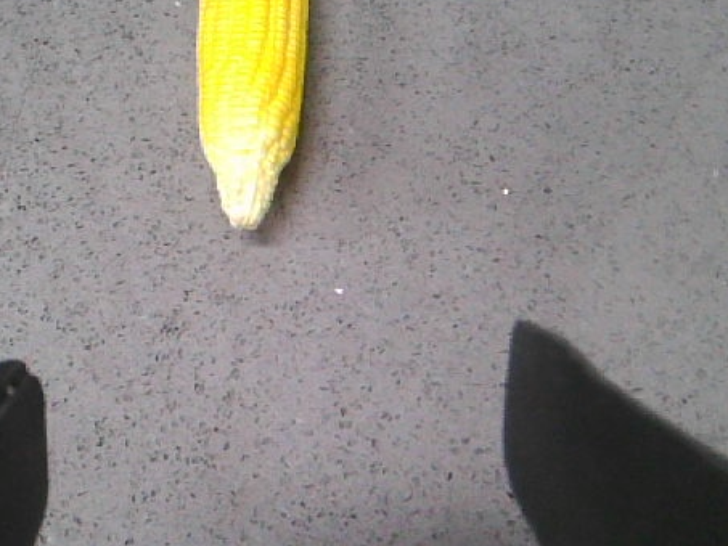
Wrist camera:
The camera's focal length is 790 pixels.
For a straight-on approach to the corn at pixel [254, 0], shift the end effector 0.4 in to the left and 1.1 in up.
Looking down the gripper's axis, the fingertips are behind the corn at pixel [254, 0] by 10.0 in.
